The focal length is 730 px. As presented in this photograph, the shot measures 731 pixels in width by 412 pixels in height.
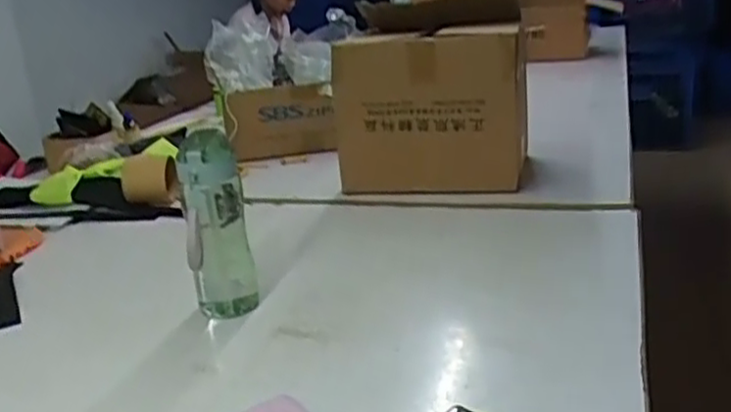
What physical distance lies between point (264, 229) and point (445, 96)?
388 mm

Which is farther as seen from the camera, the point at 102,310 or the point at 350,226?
the point at 350,226

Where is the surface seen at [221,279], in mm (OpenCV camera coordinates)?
(-166, 84, 844)

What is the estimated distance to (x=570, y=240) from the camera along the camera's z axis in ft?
3.590

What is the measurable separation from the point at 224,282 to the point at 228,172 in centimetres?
13.3

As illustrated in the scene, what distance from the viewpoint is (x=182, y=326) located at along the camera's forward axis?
0.838 m

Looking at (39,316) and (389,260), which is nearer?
(39,316)

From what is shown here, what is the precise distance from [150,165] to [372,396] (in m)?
0.656

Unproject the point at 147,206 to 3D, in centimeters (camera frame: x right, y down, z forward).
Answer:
(-35.8, 0.1, 120.1)

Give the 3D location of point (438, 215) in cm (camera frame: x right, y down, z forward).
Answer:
(11.2, 1.4, 112.7)

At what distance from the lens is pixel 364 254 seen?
109.2 centimetres

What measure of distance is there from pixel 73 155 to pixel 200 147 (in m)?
0.679

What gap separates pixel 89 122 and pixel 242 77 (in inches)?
12.10

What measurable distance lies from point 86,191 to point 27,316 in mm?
491

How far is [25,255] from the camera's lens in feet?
3.490

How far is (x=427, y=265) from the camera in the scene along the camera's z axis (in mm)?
1096

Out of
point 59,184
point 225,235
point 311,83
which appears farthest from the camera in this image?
point 311,83

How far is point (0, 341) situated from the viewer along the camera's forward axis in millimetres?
845

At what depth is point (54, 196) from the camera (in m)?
1.213

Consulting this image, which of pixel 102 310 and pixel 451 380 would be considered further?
pixel 102 310

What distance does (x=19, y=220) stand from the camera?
3.789 feet

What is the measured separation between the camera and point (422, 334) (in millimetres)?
749

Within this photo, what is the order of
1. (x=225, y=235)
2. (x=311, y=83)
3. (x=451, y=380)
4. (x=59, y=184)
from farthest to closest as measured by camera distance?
(x=311, y=83) > (x=59, y=184) > (x=225, y=235) > (x=451, y=380)
